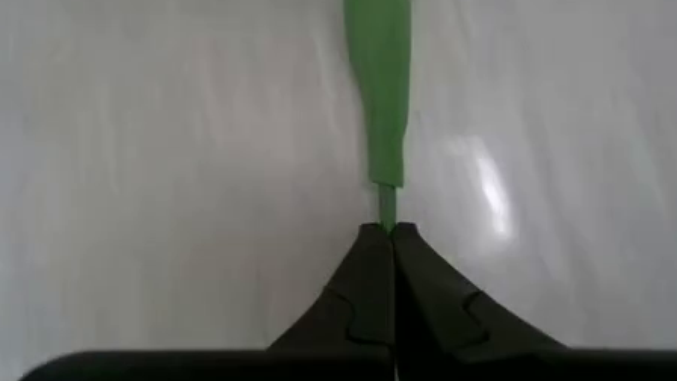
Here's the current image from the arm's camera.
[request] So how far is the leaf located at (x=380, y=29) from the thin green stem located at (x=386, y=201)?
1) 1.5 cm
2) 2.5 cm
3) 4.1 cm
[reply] 3) 4.1 cm
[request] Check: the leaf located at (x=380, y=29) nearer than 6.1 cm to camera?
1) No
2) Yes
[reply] 1) No
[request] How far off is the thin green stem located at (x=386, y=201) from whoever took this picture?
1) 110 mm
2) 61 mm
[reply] 1) 110 mm
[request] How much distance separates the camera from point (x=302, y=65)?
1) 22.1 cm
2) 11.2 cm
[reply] 2) 11.2 cm
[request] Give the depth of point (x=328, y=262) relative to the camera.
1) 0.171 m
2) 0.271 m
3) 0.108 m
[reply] 3) 0.108 m
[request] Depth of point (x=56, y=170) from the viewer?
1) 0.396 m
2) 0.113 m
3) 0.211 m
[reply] 2) 0.113 m
